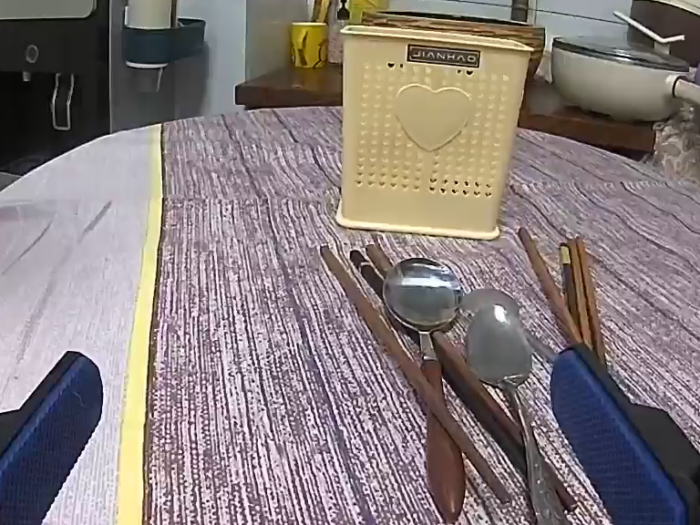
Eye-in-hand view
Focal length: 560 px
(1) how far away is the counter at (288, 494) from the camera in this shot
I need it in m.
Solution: ~0.201 metres
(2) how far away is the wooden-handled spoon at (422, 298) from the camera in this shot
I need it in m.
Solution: ~0.307 metres
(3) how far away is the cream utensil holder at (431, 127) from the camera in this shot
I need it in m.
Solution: ~0.410 metres
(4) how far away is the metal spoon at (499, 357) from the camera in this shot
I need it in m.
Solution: ~0.278 metres
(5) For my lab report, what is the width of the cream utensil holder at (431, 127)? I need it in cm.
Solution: ~13.0 centimetres
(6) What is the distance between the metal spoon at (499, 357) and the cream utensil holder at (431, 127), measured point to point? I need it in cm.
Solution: ~19.0 centimetres
